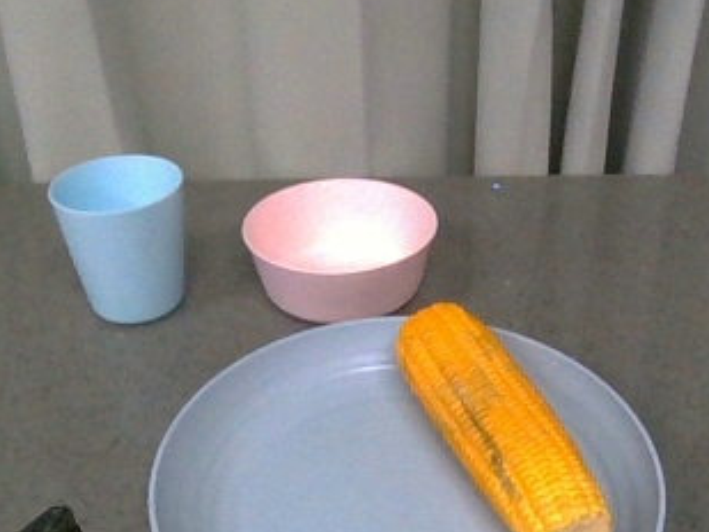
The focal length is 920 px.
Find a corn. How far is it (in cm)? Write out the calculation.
Position in the image: (485, 404)
Opposite edges: (465, 465), (549, 405)
Size in pixels = sqrt((549 - 465)^2 + (465 - 405)^2) = 103 px
Actual size ≈ 4.6 cm
Distance from the camera = focal length * actual size / size in pixels = 920 * 4.6 / 103 = 41.1 cm
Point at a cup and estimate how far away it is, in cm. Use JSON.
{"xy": [129, 237], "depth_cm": 51.1}
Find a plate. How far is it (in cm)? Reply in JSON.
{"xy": [322, 528], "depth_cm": 40.9}
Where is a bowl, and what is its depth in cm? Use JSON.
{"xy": [338, 244], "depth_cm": 60.9}
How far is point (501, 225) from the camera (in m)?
0.658
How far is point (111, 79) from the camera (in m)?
0.671
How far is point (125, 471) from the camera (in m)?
0.449
